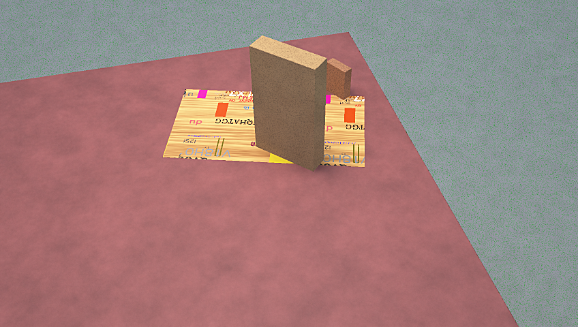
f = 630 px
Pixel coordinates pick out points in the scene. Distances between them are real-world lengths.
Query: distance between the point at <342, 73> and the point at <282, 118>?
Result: Approximately 21.3cm.
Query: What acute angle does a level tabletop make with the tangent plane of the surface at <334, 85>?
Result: Approximately 90 deg.
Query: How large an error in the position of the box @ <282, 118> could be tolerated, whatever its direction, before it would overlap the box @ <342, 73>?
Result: Approximately 17.2cm.
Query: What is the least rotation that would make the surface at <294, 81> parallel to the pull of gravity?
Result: Approximately 0 deg.
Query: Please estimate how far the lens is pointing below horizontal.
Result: Approximately 44 deg.
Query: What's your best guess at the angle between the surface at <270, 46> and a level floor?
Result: Approximately 0 deg.
